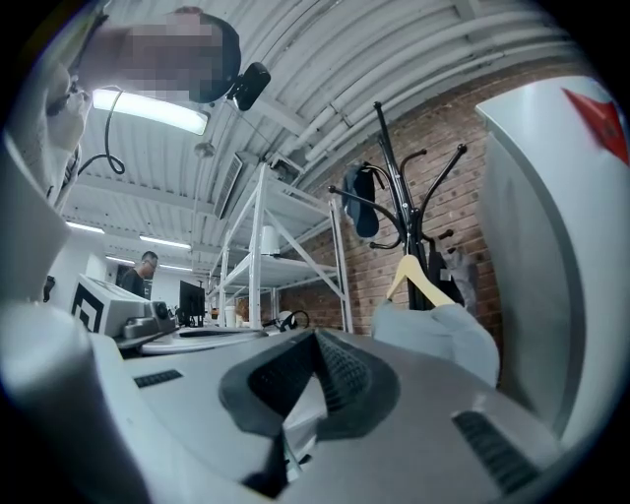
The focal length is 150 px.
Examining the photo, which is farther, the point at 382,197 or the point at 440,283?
the point at 382,197

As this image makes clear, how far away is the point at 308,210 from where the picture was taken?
1.014 m

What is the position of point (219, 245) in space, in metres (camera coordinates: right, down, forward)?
(-2.777, -0.217, 3.807)

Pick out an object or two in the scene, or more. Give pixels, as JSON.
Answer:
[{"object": "hanger", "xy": [418, 280]}]

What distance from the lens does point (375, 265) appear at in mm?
885

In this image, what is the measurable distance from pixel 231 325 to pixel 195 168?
6.484 ft

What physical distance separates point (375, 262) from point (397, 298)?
25.5 cm

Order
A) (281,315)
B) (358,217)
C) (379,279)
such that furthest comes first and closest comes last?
1. (281,315)
2. (379,279)
3. (358,217)

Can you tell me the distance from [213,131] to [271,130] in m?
0.573

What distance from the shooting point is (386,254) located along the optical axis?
0.845 meters

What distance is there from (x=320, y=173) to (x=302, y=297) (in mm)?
1292

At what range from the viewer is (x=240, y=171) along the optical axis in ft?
4.577

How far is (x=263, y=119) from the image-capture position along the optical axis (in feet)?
3.653

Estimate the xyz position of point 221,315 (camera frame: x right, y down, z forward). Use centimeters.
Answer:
(-85.1, 56.4, 115.4)

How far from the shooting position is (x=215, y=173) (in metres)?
1.620

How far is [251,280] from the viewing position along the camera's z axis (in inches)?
22.01

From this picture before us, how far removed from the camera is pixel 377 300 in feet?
2.742

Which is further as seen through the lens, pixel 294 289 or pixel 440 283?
pixel 294 289
